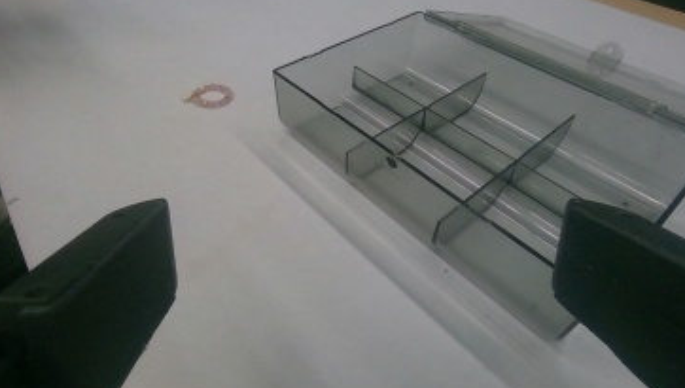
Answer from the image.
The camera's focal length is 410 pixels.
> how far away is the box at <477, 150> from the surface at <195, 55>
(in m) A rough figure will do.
Estimated: 0.23 m.
